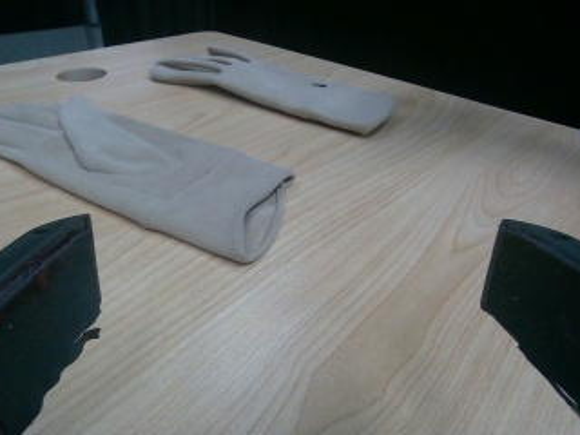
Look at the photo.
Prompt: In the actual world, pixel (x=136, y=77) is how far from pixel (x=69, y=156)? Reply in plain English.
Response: The direct distance between pixel (x=136, y=77) and pixel (x=69, y=156) works out to 0.177 m.

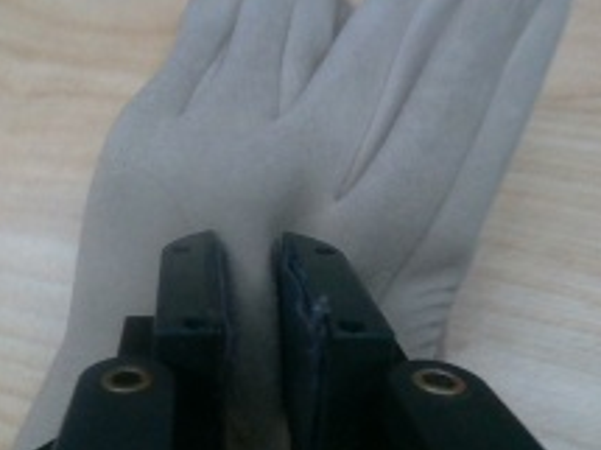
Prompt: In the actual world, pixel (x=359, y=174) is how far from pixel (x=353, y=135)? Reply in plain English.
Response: The direct distance between pixel (x=359, y=174) and pixel (x=353, y=135) works out to 0.009 m.

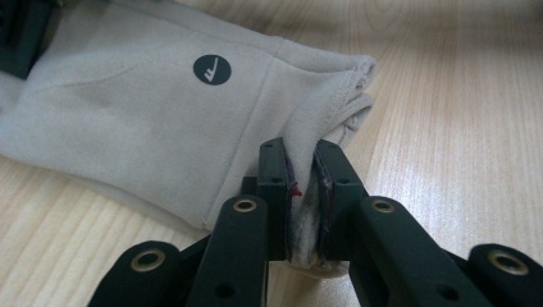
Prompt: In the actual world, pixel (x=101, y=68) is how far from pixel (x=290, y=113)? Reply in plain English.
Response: The direct distance between pixel (x=101, y=68) and pixel (x=290, y=113) works out to 0.095 m.

